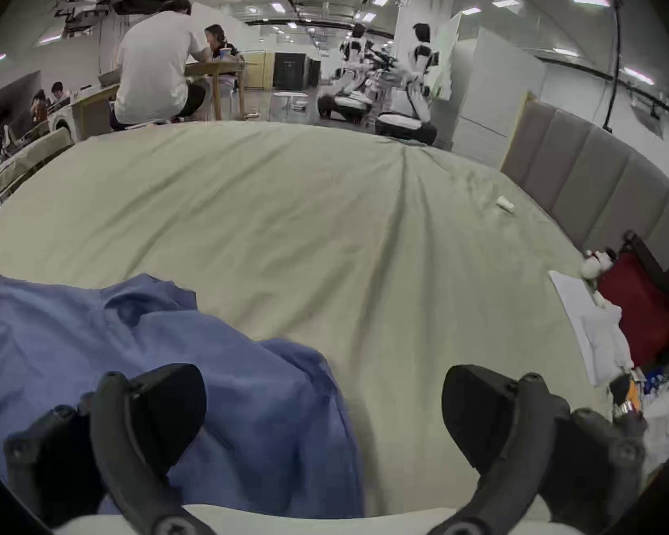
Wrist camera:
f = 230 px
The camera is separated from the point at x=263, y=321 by 17.6 cm.
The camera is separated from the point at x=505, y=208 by 44.1 cm.
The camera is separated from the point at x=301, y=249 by 24.0 cm.
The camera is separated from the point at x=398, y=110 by 275.9 cm.
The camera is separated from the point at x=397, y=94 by 256.3 cm.
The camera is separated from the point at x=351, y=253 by 24.8 cm.
